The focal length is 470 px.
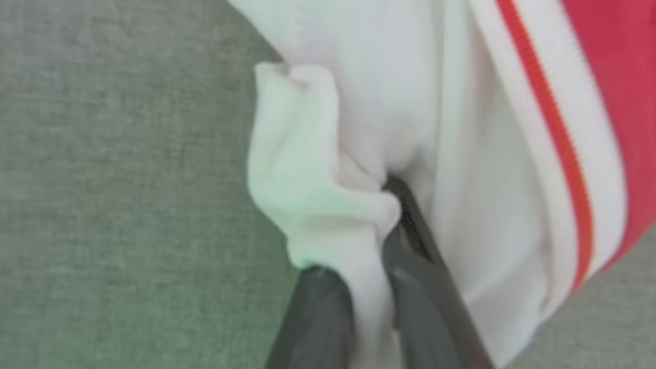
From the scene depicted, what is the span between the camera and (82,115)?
9.4 cm

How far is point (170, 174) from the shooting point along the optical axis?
0.312ft

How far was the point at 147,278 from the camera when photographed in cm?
10.0

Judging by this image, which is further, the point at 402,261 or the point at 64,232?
the point at 64,232

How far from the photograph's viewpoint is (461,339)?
64mm

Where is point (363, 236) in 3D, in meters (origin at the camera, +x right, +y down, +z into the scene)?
(0.006, 0.009, 0.079)

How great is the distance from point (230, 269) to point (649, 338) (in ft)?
0.302

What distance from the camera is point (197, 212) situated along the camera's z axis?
97 millimetres

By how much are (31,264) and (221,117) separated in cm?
4.7

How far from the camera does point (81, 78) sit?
3.63 inches

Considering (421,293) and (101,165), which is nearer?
(421,293)

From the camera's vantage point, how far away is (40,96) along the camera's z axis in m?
0.093

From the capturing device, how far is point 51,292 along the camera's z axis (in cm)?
10.0

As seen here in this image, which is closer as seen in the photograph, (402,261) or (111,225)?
(402,261)

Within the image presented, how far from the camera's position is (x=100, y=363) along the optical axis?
0.103 metres

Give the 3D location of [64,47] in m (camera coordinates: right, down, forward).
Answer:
(-0.050, -0.026, 0.091)

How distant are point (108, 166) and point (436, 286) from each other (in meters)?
0.066

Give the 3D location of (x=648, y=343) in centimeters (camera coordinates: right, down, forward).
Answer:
(7.1, 3.6, 10.1)

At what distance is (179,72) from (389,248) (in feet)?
0.171

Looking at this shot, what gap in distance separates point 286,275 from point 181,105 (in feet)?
0.129

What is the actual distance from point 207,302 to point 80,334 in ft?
0.085
